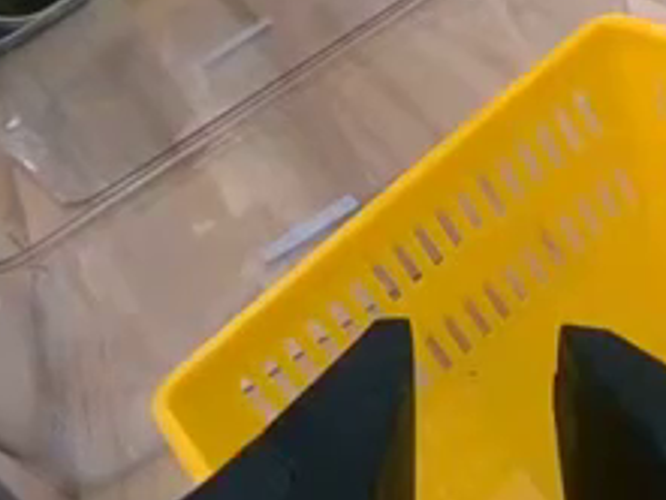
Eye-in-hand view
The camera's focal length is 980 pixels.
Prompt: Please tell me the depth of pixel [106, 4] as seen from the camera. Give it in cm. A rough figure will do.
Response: 62 centimetres

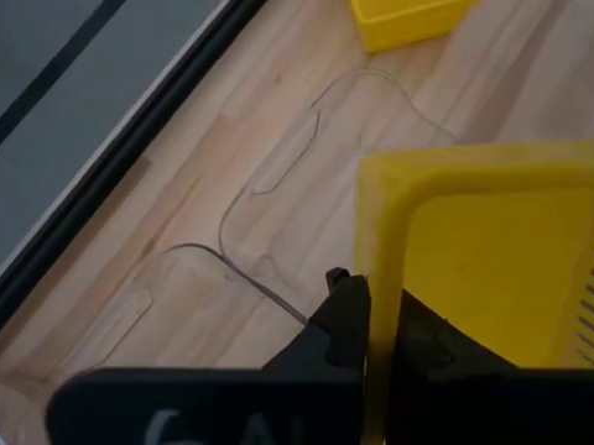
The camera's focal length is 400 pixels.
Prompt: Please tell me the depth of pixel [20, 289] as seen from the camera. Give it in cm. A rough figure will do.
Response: 36 centimetres

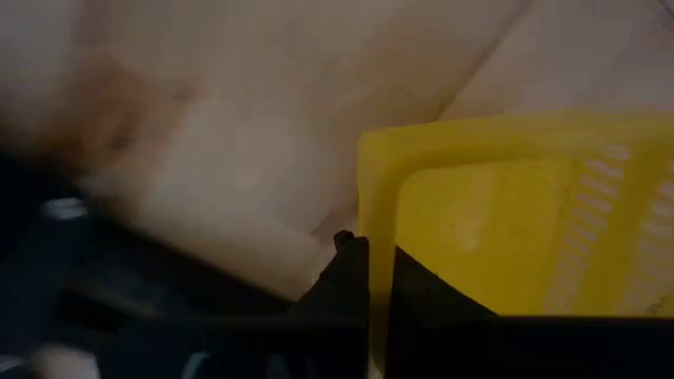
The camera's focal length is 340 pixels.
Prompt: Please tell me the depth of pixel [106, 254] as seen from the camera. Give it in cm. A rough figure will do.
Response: 16 centimetres

